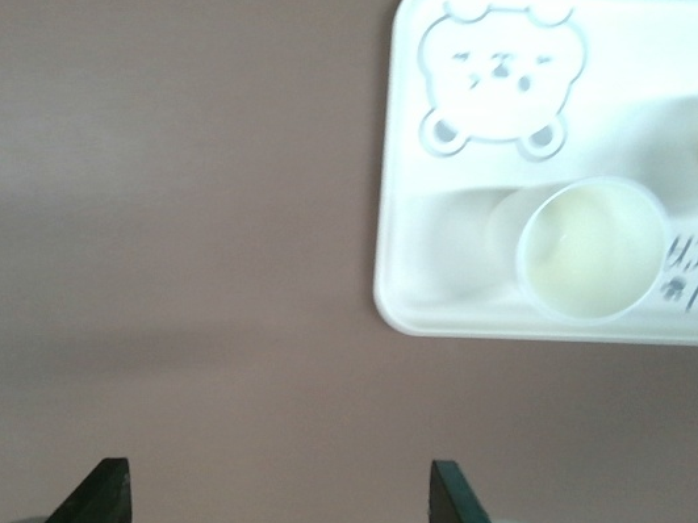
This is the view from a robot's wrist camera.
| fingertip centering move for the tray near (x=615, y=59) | Right by 7.8 inches and up by 7.6 inches |
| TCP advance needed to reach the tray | 6.5 inches |
